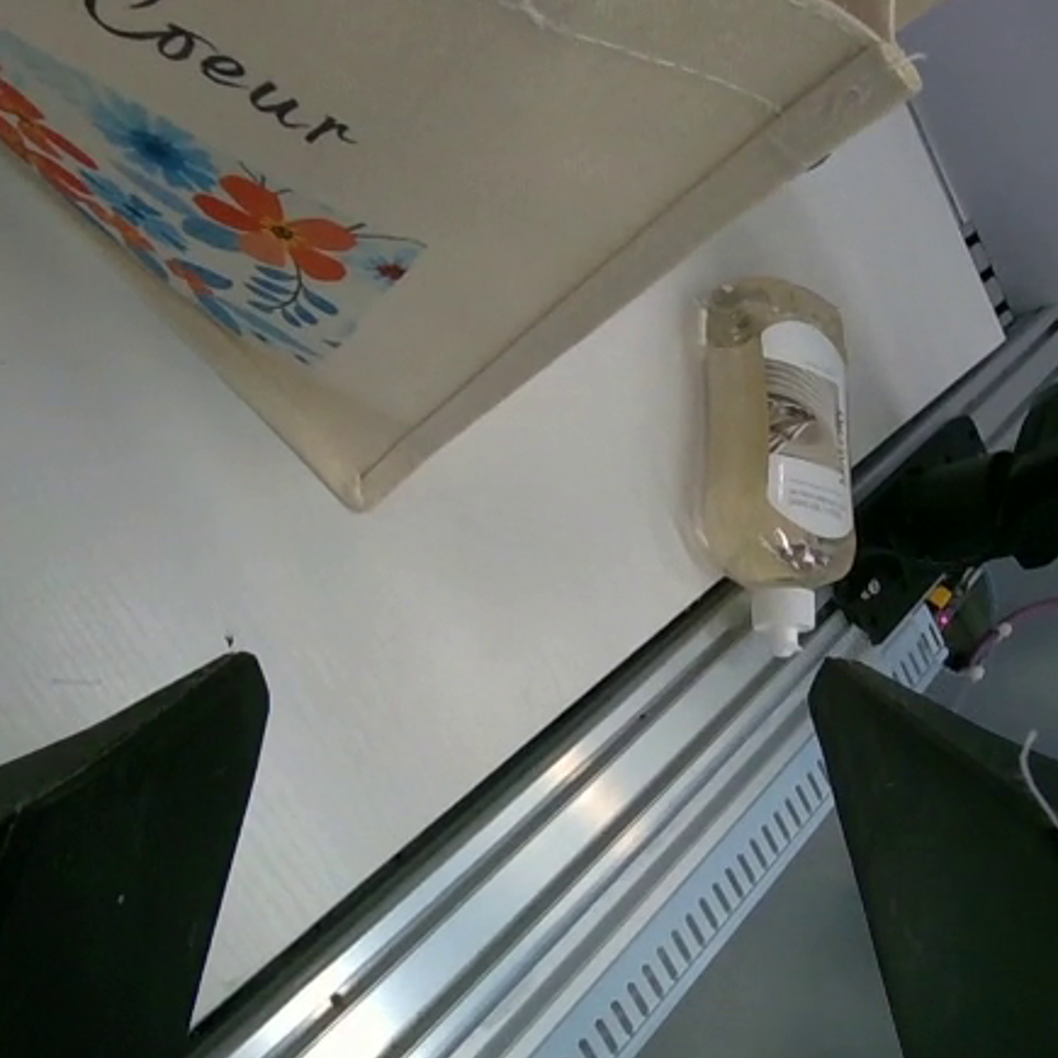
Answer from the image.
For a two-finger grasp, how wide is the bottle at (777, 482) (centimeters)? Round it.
7 cm.
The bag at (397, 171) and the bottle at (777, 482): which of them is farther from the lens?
The bottle.
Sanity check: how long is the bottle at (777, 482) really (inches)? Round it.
8 in.
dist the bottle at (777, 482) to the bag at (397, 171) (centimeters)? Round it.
29 cm.
